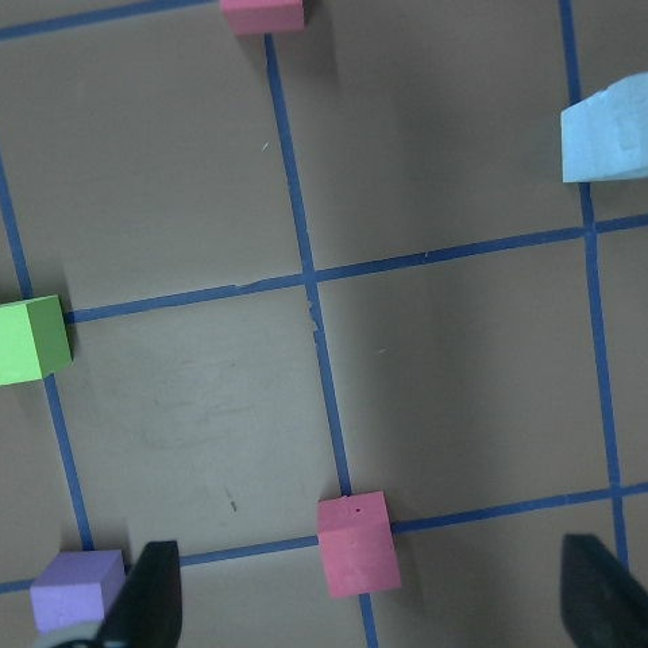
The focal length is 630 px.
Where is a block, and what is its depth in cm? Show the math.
Position in the image: (10, 343)
Opposite edges: (4, 305), (20, 381)
Apparent size = sqrt((20 - 4)**2 + (381 - 305)**2) = 78 px
Actual size ~ 5.7 cm
Depth = focal length * actual size / apparent size = 630 * 5.7 / 78 = 46.0 cm
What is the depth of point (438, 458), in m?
0.539
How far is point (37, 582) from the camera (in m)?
0.501
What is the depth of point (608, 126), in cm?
45.1
